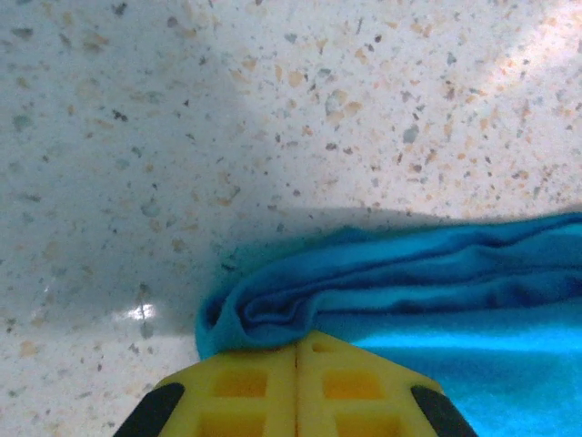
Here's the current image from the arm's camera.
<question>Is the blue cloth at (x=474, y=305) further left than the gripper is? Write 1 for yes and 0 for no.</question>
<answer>0</answer>
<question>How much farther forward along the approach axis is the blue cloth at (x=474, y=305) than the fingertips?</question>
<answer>Still 1.2 cm.</answer>
